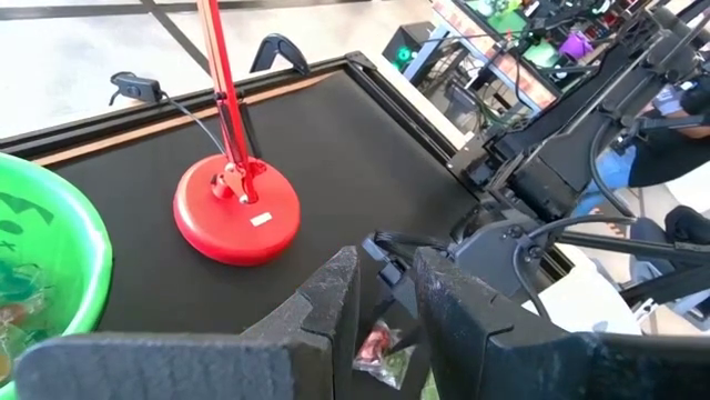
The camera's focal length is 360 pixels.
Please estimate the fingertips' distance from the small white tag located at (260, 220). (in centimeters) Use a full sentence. The gap between the jaw tips and the small white tag located at (260, 220) is about 33.7 cm.
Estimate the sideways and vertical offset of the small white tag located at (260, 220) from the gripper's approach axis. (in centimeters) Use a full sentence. The sideways and vertical offset from the gripper's axis to the small white tag located at (260, 220) is 12.6 cm left and 10.9 cm down.
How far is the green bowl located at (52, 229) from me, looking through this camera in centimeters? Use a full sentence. The camera is separated from the green bowl by 25.2 cm.
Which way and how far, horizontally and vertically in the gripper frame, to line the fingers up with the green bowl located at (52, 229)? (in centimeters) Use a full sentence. The in-plane displacement from the gripper axis to the green bowl located at (52, 229) amounts to 22.7 cm left and 4.9 cm down.
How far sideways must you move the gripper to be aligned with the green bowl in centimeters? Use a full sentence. The lateral shift required before the jaws line up with the green bowl is 22.7 cm left.
